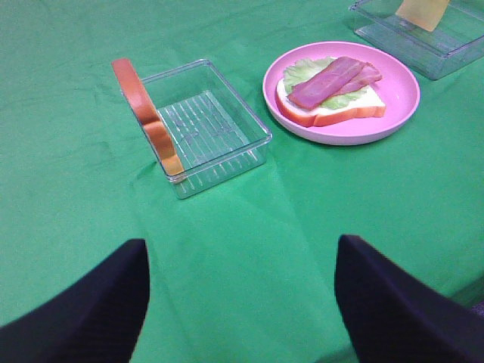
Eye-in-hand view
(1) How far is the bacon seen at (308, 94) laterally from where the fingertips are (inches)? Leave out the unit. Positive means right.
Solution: 3.8
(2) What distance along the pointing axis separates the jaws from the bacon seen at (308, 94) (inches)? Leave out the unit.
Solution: 15.7
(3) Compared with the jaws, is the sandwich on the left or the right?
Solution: right
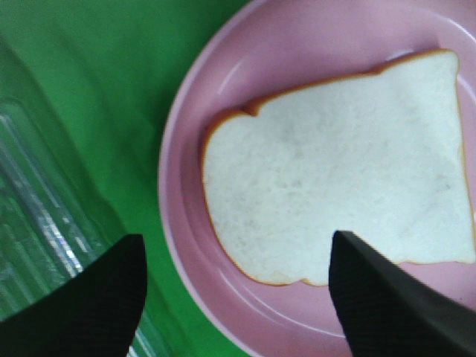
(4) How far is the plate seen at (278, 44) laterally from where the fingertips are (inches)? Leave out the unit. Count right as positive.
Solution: 0.8
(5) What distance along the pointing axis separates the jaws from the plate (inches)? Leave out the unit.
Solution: 3.2
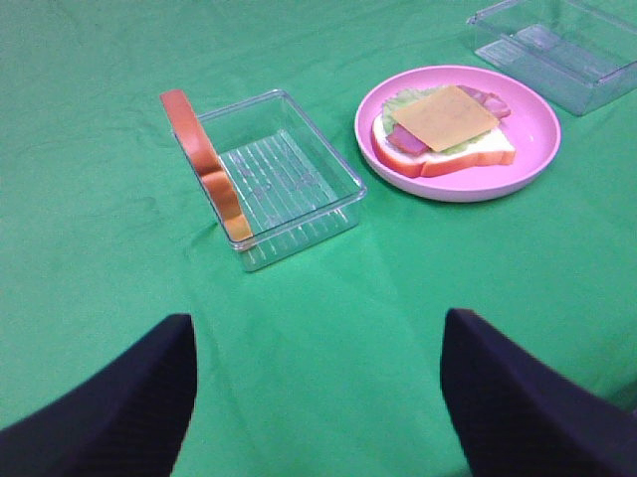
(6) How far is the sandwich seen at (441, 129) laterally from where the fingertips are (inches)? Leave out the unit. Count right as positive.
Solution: 5.3
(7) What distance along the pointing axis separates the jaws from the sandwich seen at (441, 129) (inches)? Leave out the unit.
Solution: 16.0
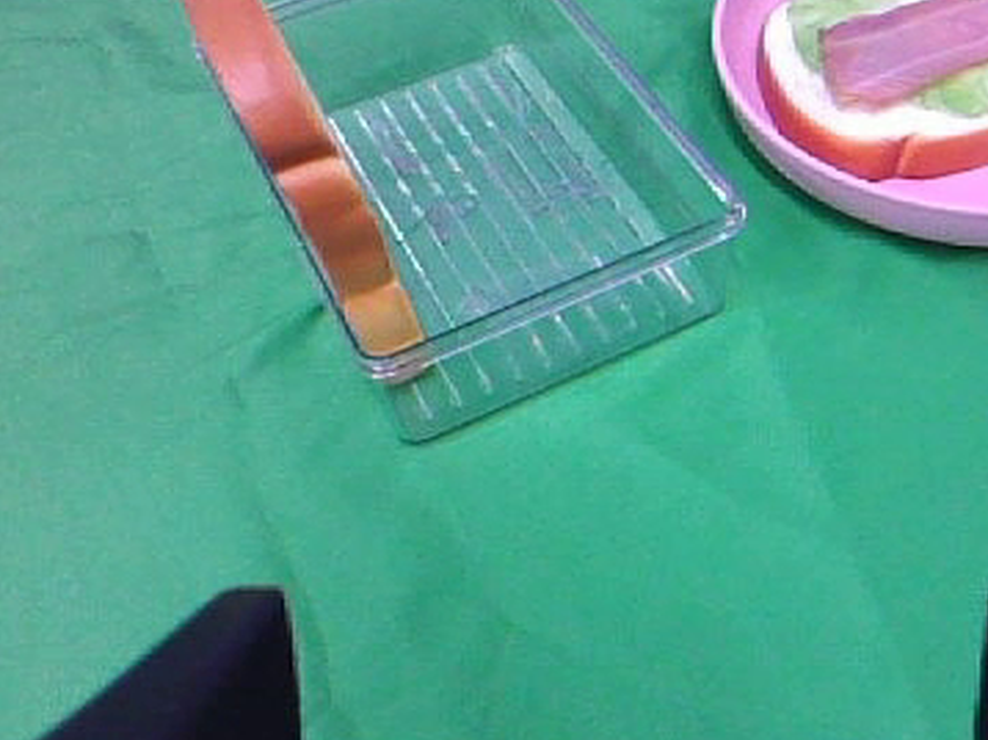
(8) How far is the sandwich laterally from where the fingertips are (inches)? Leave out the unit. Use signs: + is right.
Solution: 4.8
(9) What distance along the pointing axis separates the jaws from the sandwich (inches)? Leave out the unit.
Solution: 15.8
